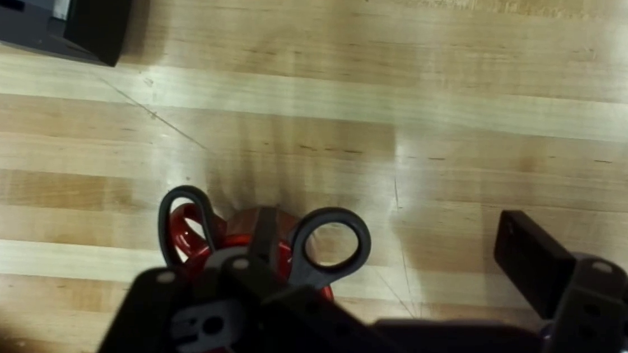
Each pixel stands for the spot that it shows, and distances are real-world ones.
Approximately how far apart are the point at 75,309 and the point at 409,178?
0.876 feet

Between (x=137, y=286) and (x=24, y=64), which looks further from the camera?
(x=24, y=64)

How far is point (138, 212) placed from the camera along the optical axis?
0.29 meters

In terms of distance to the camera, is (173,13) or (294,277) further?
(173,13)

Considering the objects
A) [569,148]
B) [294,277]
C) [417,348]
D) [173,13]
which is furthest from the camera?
[569,148]

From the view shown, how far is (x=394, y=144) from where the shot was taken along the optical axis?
0.948 feet

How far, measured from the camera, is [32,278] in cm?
30.3

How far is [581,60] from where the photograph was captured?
0.926 ft

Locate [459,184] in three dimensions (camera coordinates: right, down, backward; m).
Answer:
(0.104, 0.006, -0.295)

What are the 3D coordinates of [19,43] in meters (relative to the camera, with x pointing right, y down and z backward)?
(-0.165, -0.075, -0.231)

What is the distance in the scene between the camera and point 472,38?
0.28 metres

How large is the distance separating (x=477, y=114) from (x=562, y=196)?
0.293ft

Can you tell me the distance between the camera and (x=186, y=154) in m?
0.29

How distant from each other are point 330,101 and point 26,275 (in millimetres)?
257

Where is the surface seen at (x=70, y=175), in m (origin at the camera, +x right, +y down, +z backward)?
(-0.172, -0.001, -0.290)

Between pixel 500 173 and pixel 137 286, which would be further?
pixel 500 173

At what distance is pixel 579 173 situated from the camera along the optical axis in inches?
11.63

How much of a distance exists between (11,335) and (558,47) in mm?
449

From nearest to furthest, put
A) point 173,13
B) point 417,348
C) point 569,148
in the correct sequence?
point 417,348 → point 173,13 → point 569,148

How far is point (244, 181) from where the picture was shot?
0.29 metres

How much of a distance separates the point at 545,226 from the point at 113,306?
32.7 cm

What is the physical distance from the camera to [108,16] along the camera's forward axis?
0.771 ft

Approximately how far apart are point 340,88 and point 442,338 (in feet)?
0.70
